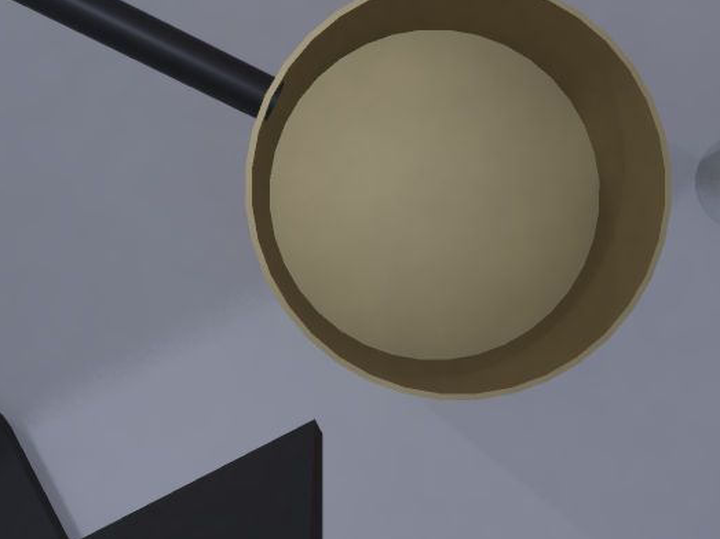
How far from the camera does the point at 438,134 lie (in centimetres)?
62.2

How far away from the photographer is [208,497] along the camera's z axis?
0.437m

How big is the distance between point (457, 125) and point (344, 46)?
0.269 ft

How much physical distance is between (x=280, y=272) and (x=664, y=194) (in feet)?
0.634

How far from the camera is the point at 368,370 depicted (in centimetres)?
52.4

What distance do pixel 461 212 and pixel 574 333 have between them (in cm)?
10.7

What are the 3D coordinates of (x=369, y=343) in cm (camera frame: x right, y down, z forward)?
(0.5, 4.2, 62.5)

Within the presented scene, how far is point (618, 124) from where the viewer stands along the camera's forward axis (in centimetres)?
56.5

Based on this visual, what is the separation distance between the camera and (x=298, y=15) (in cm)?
62.1

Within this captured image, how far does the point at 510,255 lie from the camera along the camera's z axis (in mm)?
626

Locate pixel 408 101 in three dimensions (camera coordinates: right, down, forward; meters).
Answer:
(0.027, -0.096, 0.621)

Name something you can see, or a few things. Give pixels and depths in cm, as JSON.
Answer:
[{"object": "pot", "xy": [416, 167], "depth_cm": 62.2}]

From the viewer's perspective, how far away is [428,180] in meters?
0.623

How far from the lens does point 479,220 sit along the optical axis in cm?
62.4

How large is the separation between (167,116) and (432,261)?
6.78 inches
